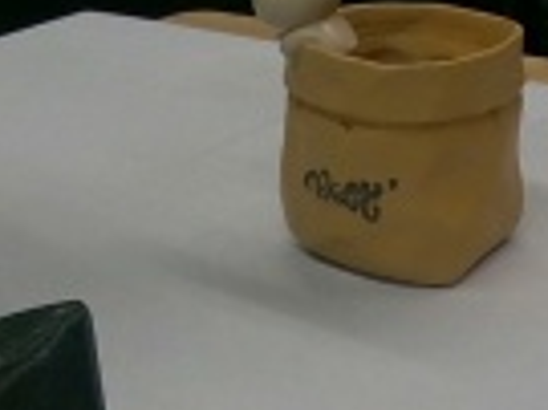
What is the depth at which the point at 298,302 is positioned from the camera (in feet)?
0.96

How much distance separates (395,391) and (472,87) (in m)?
0.09

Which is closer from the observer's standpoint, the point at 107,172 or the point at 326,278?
the point at 326,278

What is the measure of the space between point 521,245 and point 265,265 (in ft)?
0.30

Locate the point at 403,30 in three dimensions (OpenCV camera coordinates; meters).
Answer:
(0.047, -0.062, 0.321)

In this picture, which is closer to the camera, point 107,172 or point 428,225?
point 428,225

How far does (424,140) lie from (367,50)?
6.5 cm

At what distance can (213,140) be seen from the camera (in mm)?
438

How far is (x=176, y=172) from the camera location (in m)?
0.41

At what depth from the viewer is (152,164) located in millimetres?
418

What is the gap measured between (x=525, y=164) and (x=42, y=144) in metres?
0.23

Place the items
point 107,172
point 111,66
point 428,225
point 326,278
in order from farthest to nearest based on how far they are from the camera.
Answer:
point 111,66
point 107,172
point 326,278
point 428,225

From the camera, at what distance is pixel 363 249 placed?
0.29m

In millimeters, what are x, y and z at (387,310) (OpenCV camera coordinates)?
(37, 34, 283)

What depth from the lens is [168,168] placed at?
413 millimetres

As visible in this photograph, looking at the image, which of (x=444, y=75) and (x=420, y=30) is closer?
(x=444, y=75)

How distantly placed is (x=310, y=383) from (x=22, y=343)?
17.7 centimetres

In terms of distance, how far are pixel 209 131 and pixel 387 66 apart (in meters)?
0.20

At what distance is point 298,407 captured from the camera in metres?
0.24

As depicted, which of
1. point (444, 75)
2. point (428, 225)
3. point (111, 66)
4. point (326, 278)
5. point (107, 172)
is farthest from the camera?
point (111, 66)

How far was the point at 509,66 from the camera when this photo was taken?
0.889 feet

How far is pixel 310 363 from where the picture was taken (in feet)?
0.86

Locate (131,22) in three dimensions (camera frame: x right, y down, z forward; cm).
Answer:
(-9.1, -12.2, 65.1)
